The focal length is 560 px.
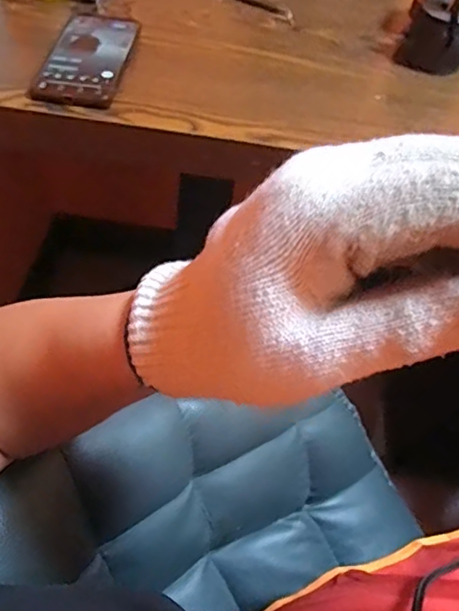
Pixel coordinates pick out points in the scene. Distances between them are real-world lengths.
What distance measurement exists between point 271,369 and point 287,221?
0.169 ft

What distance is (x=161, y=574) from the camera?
1.555ft

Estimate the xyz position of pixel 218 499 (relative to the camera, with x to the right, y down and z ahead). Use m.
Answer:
(-0.010, 0.182, 0.504)

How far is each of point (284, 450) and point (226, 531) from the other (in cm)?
9.7

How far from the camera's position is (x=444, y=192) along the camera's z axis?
173mm

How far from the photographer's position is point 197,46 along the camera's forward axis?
2.102ft

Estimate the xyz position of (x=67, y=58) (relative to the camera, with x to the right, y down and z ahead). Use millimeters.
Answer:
(-156, -230, 568)

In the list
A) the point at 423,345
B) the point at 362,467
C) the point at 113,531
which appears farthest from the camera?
the point at 362,467

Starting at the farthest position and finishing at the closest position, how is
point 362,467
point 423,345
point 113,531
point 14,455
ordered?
point 362,467, point 113,531, point 14,455, point 423,345

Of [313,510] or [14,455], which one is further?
[313,510]

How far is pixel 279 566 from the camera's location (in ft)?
1.84

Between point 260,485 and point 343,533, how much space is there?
0.14 m

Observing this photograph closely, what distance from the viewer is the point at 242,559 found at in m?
0.55

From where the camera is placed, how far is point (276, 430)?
53.8 cm

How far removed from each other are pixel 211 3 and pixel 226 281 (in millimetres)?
605

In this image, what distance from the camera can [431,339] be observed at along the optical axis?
18.7 cm

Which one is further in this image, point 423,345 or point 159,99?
point 159,99

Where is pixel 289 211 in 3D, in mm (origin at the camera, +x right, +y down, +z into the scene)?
(18, -28, 188)

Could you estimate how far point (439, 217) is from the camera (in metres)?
0.17

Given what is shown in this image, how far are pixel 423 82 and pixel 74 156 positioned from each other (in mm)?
451

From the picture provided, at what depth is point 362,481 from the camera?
0.63 meters

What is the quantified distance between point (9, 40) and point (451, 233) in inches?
24.49

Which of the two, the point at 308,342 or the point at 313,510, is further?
the point at 313,510
